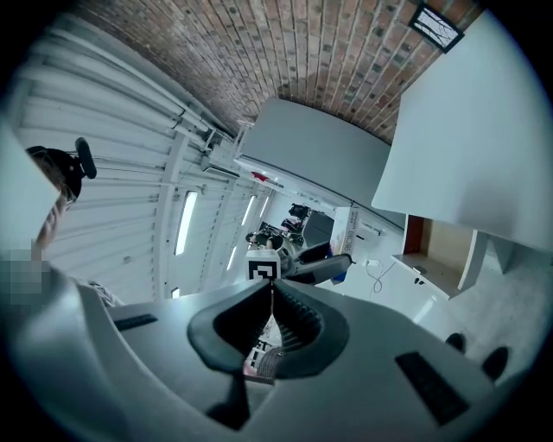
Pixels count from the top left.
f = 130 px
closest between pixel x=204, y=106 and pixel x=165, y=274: pixel x=204, y=106
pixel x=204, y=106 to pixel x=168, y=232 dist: 2.17 m
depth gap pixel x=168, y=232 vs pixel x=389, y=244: 1.03 m
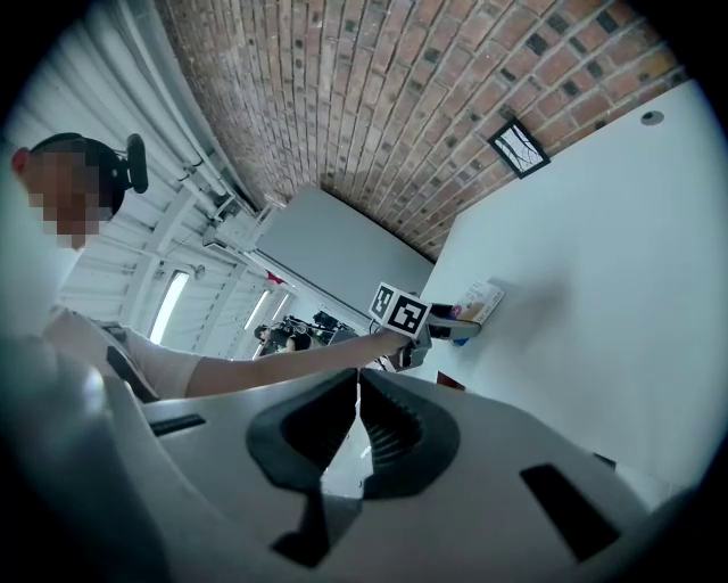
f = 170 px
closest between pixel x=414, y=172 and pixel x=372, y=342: pixel x=372, y=342
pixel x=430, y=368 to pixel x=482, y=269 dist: 0.27 m
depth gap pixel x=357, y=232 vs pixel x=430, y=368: 0.57 m
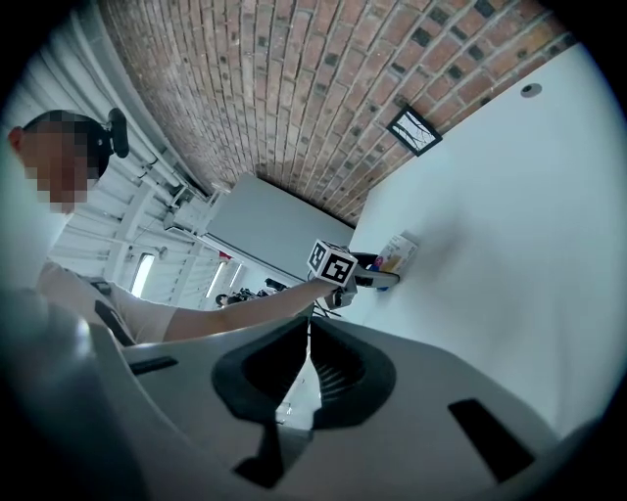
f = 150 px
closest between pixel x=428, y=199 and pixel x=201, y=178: pixel x=428, y=199
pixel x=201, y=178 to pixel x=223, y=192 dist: 0.61 m
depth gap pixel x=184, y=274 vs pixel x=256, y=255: 1.90 m
